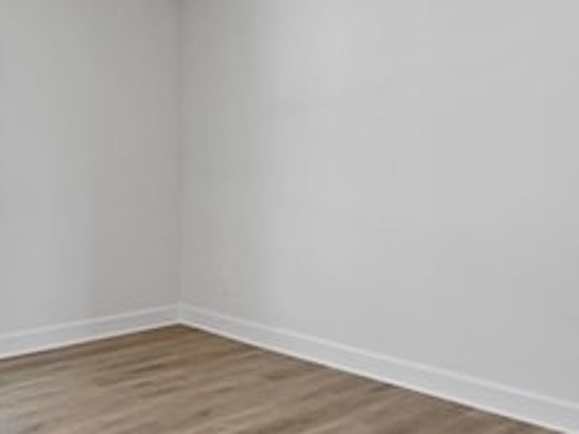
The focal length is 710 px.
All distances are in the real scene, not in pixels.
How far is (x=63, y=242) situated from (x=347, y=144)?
1959 mm

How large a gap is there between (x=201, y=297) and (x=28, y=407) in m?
1.90

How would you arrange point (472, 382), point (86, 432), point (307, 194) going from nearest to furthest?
point (86, 432) < point (472, 382) < point (307, 194)

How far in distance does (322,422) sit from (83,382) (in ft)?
4.38

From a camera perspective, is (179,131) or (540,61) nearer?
(540,61)

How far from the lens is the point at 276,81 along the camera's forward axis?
458 centimetres

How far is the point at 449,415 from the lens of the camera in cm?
360

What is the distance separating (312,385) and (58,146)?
86.5 inches

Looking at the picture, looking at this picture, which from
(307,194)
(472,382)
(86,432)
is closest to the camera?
(86,432)

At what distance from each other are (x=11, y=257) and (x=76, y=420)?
1440mm

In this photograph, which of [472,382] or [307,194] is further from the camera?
[307,194]

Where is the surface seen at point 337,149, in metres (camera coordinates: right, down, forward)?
(0.27, -0.42, 4.29)

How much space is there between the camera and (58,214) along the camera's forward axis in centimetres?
453

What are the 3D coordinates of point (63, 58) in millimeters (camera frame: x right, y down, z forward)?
(-1497, -1046, 4466)

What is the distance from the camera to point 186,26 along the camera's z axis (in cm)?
512

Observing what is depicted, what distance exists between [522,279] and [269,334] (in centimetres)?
176

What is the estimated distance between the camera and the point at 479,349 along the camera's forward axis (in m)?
3.72

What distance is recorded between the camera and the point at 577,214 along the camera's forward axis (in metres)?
3.37

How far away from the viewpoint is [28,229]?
438 cm

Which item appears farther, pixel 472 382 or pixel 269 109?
pixel 269 109

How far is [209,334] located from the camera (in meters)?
4.98

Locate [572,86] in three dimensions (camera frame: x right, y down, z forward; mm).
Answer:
(1275, -607, 3344)

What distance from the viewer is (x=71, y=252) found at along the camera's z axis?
4.62 m
